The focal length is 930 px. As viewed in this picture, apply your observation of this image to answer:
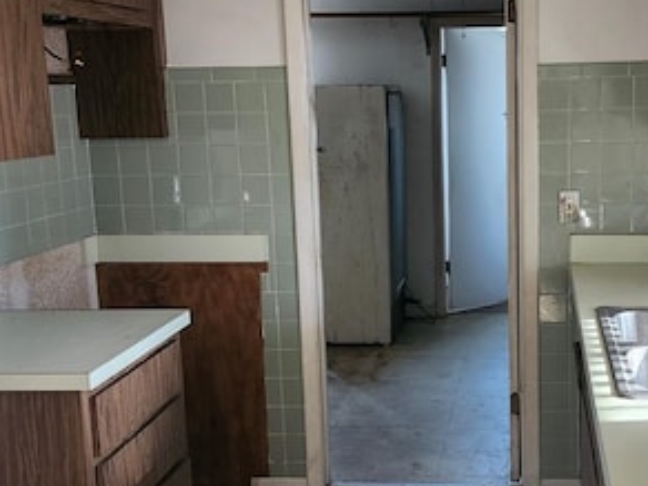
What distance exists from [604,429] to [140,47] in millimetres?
2363

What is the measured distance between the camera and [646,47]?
308cm

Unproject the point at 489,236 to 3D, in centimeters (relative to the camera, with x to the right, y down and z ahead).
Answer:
(114, -5, 631)

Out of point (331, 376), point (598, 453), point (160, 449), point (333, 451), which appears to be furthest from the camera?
point (331, 376)

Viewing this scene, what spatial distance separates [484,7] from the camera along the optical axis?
5.71 m

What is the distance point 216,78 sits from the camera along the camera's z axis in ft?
11.3

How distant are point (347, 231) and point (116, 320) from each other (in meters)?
2.91

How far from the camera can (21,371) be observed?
87.0 inches

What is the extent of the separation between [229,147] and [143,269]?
0.57 m

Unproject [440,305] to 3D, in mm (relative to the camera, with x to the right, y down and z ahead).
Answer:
(786, 417, 6196)

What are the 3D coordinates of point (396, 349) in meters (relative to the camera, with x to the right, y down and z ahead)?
(0.44, 0.64, 5.55)

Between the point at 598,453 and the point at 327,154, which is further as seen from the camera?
the point at 327,154

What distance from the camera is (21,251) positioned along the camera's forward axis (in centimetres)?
313

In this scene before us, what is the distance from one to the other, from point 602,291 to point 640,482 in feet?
4.59

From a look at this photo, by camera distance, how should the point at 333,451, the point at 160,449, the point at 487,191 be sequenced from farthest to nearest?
the point at 487,191 > the point at 333,451 > the point at 160,449

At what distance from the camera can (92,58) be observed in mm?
3507

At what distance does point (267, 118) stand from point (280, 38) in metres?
0.29

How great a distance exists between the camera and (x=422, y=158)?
5978 millimetres

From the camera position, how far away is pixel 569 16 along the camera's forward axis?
10.3 ft

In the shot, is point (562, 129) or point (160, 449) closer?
point (160, 449)

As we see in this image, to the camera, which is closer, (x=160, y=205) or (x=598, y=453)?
(x=598, y=453)

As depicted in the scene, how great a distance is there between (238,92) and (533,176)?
1099mm

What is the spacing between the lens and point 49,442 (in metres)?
2.21
